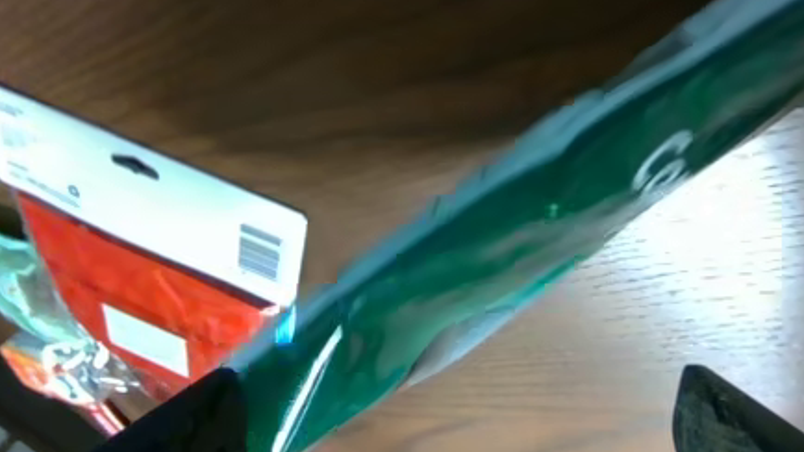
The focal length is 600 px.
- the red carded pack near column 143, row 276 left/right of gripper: left
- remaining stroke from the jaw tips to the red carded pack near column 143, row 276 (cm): 22.8
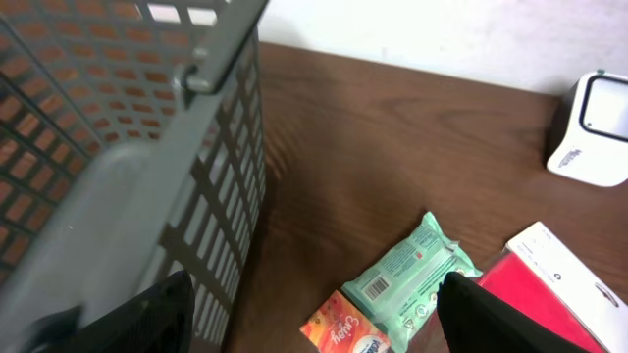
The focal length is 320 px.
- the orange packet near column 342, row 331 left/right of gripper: right
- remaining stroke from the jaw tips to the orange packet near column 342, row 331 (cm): 13.7
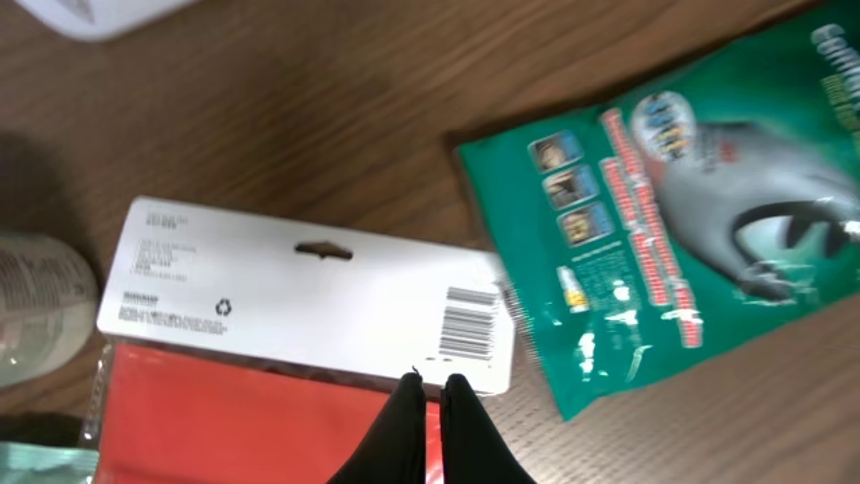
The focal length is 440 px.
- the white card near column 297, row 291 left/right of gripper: left
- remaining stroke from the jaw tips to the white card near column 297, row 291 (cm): 11.2
